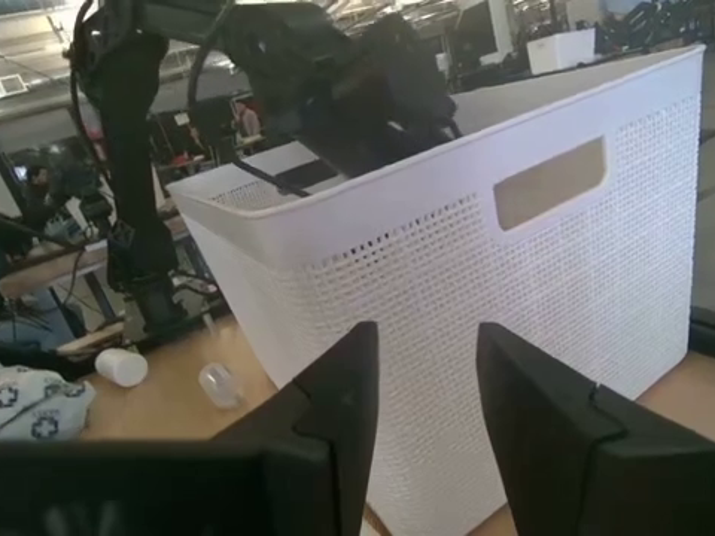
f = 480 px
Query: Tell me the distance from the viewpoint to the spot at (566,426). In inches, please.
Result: 2.5
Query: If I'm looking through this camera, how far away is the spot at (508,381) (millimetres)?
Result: 84
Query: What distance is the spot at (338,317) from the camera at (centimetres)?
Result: 19.7
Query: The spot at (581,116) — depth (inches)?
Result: 8.4
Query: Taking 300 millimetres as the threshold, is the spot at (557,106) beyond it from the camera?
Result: nope
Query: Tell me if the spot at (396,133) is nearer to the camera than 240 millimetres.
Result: nope
